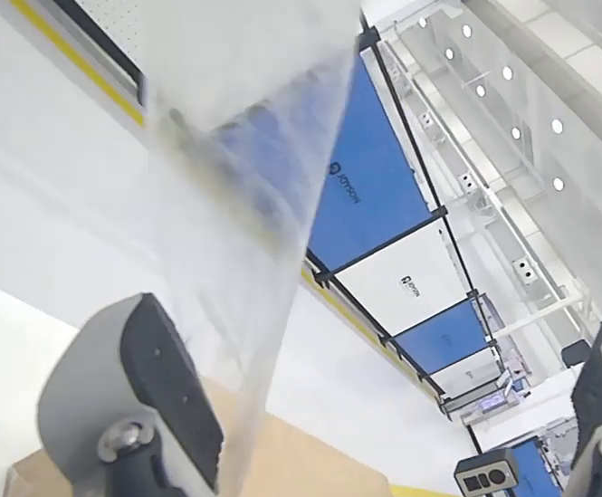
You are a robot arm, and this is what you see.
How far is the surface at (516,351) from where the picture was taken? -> about 24.4 ft
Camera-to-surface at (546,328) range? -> about 25.2 ft
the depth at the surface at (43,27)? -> about 6.2 ft
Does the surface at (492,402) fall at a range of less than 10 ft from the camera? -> no
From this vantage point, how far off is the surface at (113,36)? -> about 6.8 ft
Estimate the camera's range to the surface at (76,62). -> about 6.4 ft
